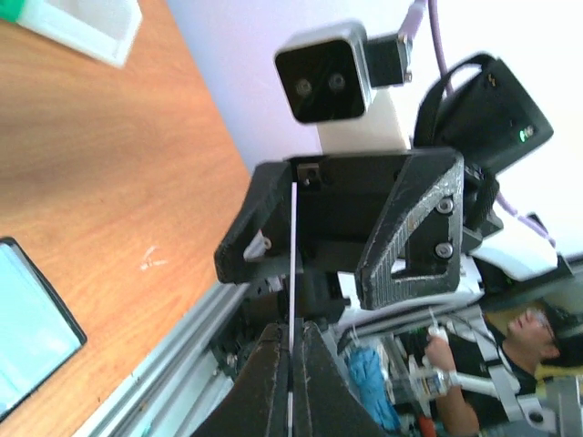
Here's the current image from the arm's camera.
Say which is nearer to the lens: the spot at pixel (352, 224) or the spot at pixel (499, 19).
It's the spot at pixel (352, 224).

Say which is nearer to the lens: the spot at pixel (388, 411) or the spot at pixel (443, 362).
It's the spot at pixel (388, 411).

Say which is nearer to the lens: the spot at pixel (432, 168) or the spot at pixel (93, 171).
It's the spot at pixel (432, 168).

Report the point-to-point distance between the spot at pixel (352, 224) and the spot at pixel (388, 411). Report lengths in m.
That's roughly 0.731 meters.

